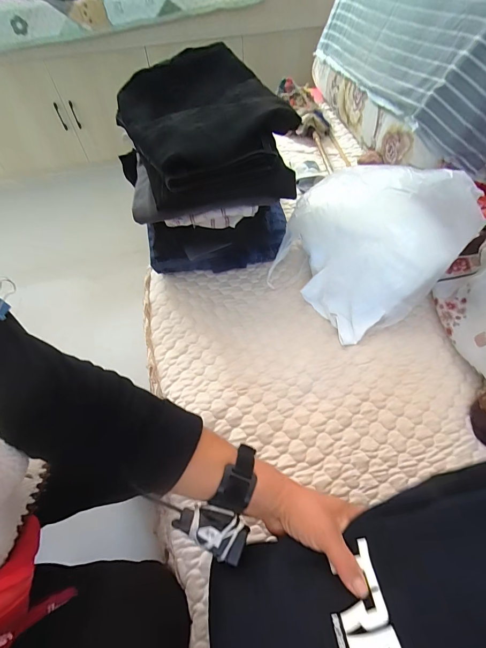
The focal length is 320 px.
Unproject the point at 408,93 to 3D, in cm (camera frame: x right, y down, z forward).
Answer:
(35.2, -48.9, 68.9)

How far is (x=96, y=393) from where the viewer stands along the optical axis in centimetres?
35.3

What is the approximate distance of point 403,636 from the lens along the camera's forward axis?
0.25 metres

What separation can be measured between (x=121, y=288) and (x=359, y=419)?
1711 mm

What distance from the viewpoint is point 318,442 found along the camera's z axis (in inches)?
19.26

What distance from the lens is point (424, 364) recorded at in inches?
21.63

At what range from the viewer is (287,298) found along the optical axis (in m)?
0.63

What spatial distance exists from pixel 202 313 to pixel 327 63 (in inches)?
33.36

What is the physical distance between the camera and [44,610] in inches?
9.66

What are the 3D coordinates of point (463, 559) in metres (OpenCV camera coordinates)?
(0.181, 0.193, 0.265)

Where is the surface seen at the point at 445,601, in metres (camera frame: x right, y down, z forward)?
(0.158, 0.217, 0.253)

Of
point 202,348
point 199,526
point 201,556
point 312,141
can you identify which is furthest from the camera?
point 312,141

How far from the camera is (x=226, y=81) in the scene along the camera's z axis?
55.1cm

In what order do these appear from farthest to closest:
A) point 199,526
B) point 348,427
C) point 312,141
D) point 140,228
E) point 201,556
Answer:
point 140,228 → point 312,141 → point 348,427 → point 201,556 → point 199,526

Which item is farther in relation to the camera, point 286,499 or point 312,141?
point 312,141

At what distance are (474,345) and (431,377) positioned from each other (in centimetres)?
8.3

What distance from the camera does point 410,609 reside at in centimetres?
25.8

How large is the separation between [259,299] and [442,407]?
1.170 feet

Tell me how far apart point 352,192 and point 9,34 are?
64.32 inches

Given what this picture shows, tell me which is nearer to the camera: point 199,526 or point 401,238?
point 199,526

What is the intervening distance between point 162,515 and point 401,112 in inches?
35.24

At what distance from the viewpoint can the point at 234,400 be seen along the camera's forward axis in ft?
1.72
